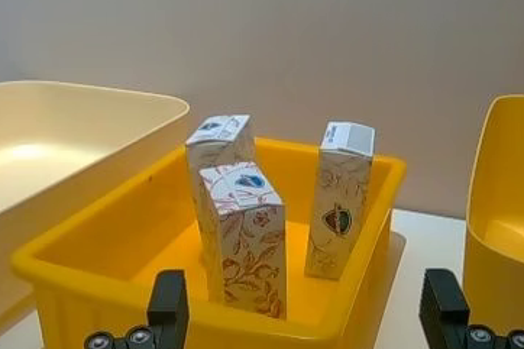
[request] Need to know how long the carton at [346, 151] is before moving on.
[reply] I'd say 112 mm.
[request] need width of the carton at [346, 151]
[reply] I'd put it at 33 mm.
